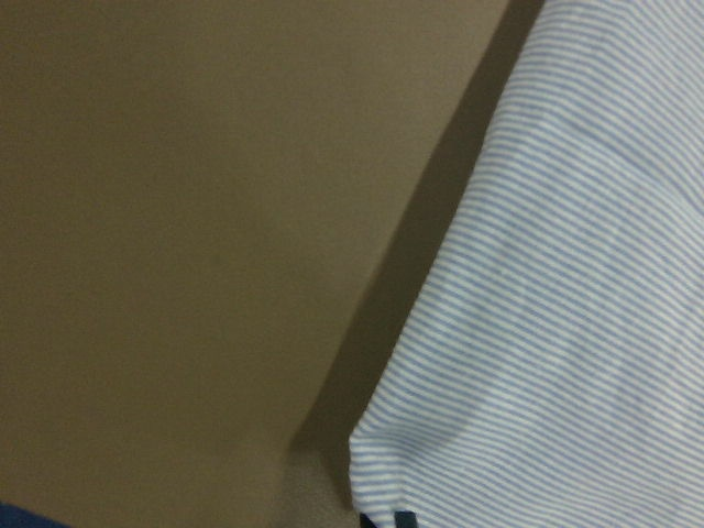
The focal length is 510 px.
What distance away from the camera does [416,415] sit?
0.14 metres

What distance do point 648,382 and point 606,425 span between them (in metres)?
0.02

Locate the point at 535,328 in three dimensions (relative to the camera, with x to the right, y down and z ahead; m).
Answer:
(0.051, 0.017, 0.143)

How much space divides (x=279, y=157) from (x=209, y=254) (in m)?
0.03

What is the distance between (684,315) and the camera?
0.16m

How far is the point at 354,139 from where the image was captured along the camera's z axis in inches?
5.88

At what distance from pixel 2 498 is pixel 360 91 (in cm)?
15.2

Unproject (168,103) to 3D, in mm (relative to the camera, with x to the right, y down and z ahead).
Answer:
(-50, -44, 139)

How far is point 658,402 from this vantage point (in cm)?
15.4

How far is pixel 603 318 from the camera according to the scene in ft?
0.49

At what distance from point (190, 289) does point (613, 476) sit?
0.454ft

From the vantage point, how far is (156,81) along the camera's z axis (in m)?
0.14

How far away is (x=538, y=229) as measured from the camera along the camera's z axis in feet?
0.47

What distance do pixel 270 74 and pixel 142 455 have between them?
11.4 cm

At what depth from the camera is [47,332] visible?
139 millimetres

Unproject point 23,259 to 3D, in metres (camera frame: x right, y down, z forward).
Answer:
(-0.088, -0.002, 0.136)

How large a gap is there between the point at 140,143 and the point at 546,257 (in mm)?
116

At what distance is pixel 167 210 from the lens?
0.14 m
